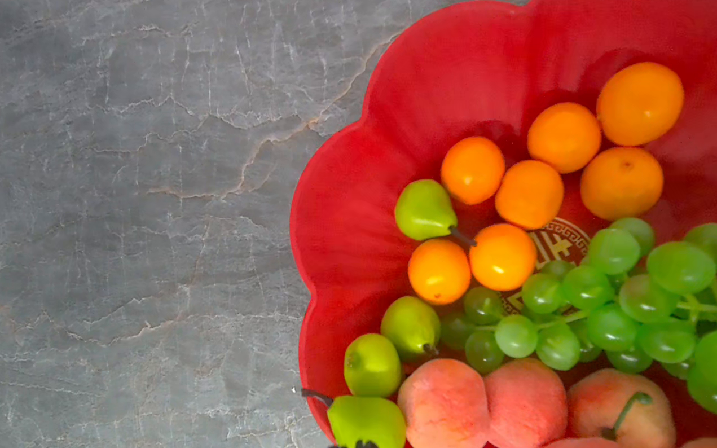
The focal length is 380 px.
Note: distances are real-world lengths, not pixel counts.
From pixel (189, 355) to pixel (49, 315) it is 13.5 centimeters.
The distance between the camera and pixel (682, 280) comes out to 14.2 centimeters.
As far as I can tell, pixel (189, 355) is 25.7 centimeters from the camera.
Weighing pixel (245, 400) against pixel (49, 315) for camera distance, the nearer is pixel (245, 400).
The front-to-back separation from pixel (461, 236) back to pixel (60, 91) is 12.6 centimeters.
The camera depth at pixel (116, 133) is 30.1 centimeters.
